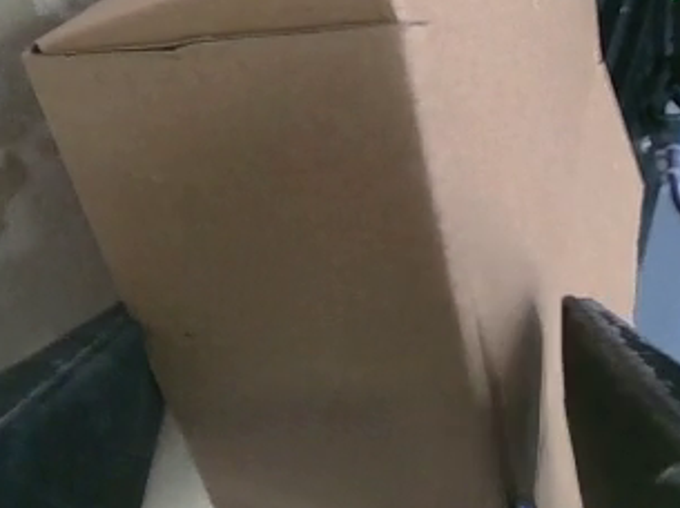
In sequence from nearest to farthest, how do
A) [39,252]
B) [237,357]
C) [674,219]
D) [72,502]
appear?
[72,502] < [237,357] < [39,252] < [674,219]

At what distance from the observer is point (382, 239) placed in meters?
0.112

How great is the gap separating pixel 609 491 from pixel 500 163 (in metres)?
0.051

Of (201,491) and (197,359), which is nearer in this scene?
(197,359)

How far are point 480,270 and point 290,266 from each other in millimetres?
26

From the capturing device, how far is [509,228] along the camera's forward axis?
139 mm

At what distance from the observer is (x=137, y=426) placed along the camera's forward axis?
138 millimetres

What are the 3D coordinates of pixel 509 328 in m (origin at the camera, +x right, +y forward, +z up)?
(0.026, 0.133, -0.011)

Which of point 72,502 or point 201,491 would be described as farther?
point 201,491

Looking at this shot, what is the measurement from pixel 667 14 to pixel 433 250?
41.0cm

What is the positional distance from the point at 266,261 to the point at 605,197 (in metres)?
0.134

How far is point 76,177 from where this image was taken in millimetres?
126

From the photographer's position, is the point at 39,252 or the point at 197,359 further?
the point at 39,252

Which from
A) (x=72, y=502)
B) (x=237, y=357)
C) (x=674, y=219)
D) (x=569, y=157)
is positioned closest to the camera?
(x=72, y=502)

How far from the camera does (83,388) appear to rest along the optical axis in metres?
0.114

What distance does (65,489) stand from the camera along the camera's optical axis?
11.0 cm

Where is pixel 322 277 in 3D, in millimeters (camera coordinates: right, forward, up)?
(-2, 119, -3)

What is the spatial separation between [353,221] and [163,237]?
0.099 ft

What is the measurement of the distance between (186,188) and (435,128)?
3.6 centimetres

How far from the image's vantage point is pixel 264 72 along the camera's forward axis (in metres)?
0.105

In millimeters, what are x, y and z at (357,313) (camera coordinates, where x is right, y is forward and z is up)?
(3, 120, -8)

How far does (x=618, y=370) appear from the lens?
11.2cm

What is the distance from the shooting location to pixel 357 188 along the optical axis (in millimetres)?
110
